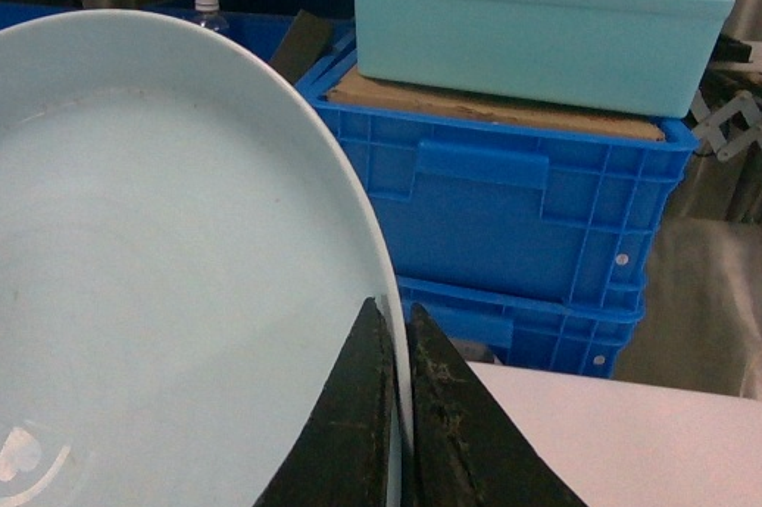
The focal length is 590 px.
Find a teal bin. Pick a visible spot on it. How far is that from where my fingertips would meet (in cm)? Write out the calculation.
Where the fingertips would meet: at (389, 321), depth ≈ 10.1 cm
Teal bin: at (614, 41), depth ≈ 49.0 cm
Ahead = object depth - fingertip depth = 49.0 - 10.1 = 38.9 cm
Right of the fingertips ≈ 22.2 cm
Down from the fingertips ≈ -14.5 cm
Straight-line distance = √(ahead² + right² + down²) = √(38.9² + 22.2² + (-14.5)²) = 47.1 cm
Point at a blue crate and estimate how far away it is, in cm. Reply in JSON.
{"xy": [539, 335], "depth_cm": 53.4}
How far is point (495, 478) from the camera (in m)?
0.06
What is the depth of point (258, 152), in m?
0.12
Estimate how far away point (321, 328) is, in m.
0.11
